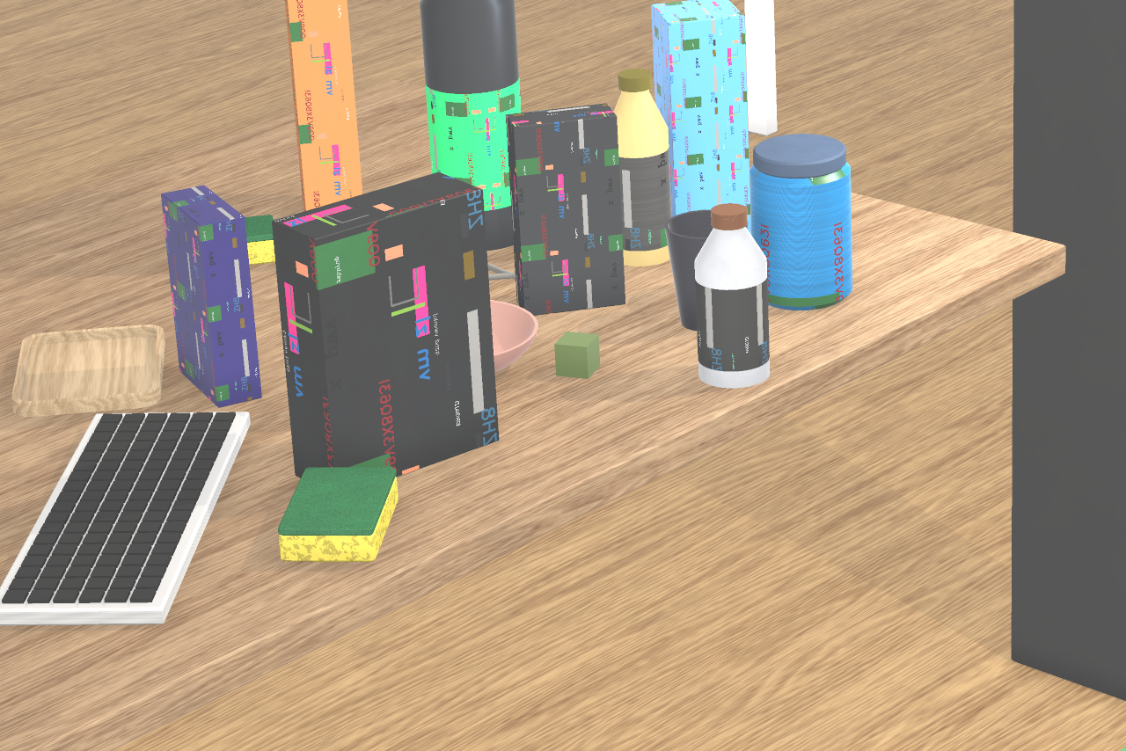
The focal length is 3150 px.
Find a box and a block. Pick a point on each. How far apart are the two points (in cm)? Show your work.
Box: at (211, 295), depth ≈ 260.7 cm
Block: at (577, 354), depth ≈ 265.7 cm
Offset across the image ≈ 30.7 cm
Depth offset = 265.7 − 260.7 = 5.0 cm
Total distance = √(offset across the image² + depth offset²) = √(30.7² + 5.0²) = 31.1 cm
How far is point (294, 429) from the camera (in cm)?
248.9
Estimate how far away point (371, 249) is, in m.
2.417
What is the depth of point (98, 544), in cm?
237.0
